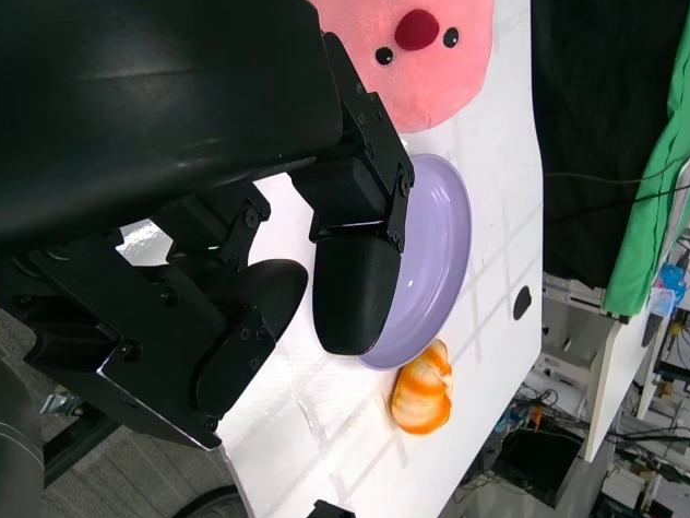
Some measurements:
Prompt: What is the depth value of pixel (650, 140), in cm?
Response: 74.8 cm

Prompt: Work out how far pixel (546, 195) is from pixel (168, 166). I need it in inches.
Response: 38.8 in

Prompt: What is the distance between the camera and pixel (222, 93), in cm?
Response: 7.0 cm

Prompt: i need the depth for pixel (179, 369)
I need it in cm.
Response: 8.7 cm

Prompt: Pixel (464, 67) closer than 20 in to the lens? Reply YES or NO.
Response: YES

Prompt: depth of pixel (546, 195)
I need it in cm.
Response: 92.6 cm

